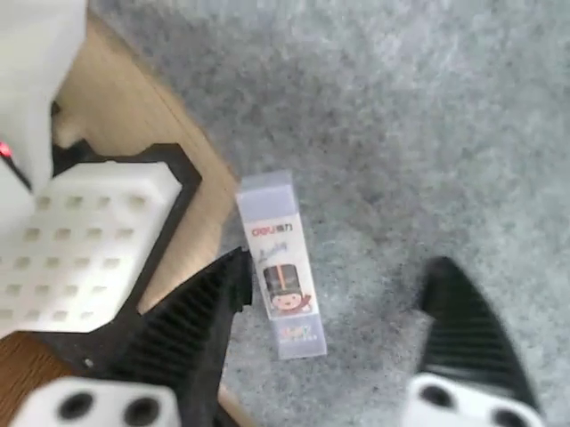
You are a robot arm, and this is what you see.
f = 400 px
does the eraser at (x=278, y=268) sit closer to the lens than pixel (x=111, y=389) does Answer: no
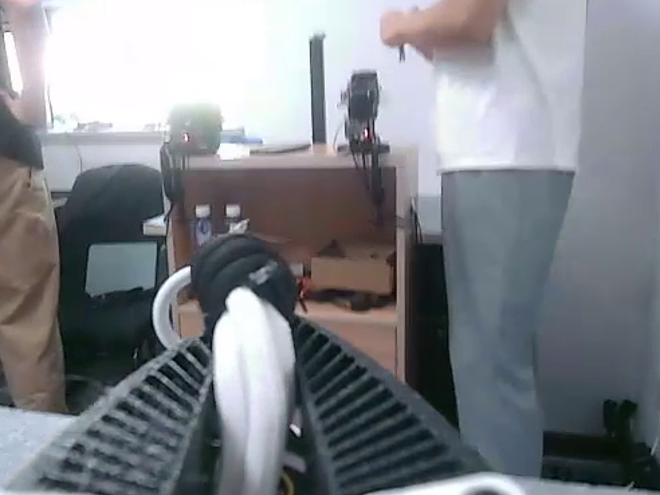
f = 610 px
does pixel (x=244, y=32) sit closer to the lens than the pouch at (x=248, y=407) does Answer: no
